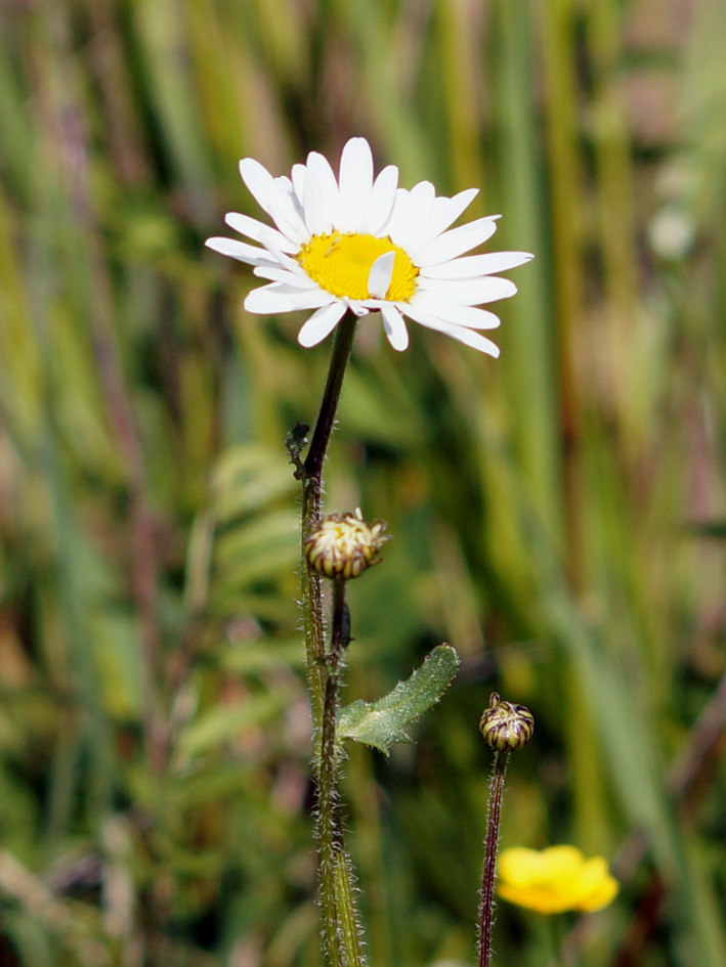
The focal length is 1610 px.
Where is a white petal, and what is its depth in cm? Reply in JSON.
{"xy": [477, 265], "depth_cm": 20.6}
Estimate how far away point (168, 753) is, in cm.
34.3
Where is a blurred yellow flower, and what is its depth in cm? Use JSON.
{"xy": [555, 880], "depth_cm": 28.3}
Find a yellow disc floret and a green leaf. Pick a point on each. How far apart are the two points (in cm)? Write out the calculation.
Yellow disc floret: at (355, 265), depth ≈ 20.1 cm
Green leaf: at (399, 703), depth ≈ 19.9 cm
Difference across the image ≈ 5.5 cm
Depth difference = 20.1 − 19.9 = 0.2 cm
Straight-line distance = √(difference across the image² + depth difference²) = √(5.5² + 0.2²) = 5.5 cm
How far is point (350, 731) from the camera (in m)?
0.197
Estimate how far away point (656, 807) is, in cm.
33.0
